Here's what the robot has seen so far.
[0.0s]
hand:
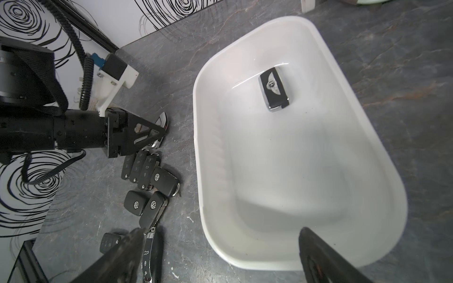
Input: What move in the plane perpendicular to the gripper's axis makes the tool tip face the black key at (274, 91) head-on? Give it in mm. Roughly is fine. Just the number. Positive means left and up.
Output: -71, 46
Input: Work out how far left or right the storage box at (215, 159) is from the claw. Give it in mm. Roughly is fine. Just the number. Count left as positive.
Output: 10
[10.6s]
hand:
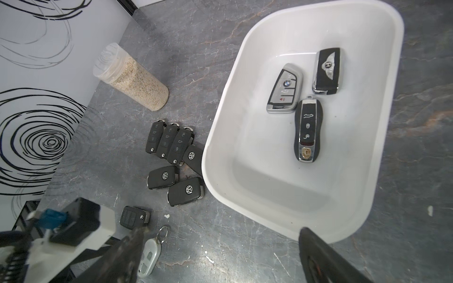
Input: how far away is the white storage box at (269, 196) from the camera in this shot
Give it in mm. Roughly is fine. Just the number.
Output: 211
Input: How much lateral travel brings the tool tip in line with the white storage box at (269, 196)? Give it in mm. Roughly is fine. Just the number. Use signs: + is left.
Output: -63
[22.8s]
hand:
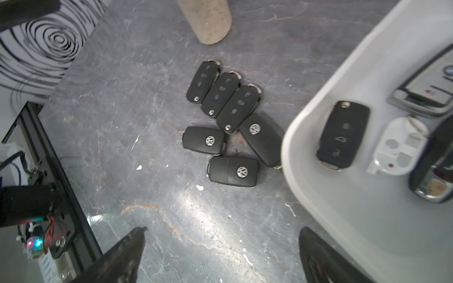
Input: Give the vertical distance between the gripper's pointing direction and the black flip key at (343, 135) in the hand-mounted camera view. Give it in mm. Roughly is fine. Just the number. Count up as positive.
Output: 22
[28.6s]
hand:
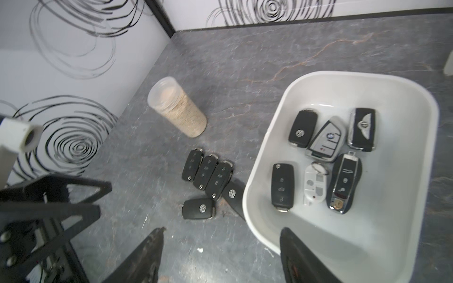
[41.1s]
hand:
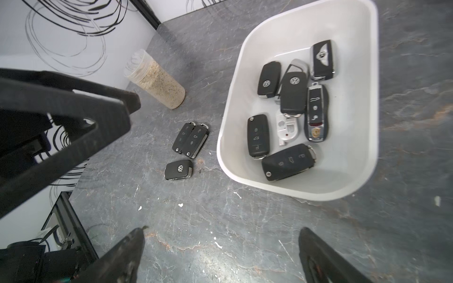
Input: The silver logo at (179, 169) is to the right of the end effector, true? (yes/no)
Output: no
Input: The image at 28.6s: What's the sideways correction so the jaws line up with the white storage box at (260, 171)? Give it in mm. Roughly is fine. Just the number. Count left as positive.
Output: -55
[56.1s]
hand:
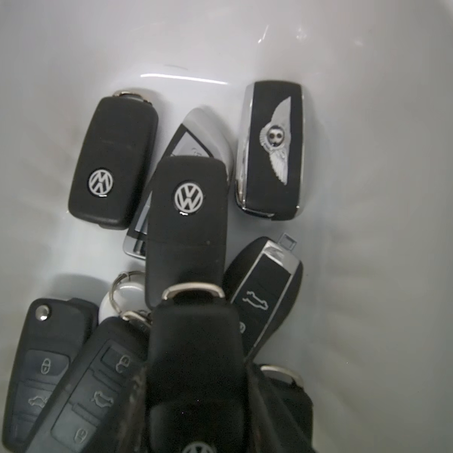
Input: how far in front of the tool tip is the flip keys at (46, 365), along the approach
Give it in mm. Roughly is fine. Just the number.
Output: 11
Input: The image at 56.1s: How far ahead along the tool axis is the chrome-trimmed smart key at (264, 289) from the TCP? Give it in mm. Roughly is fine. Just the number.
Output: 23
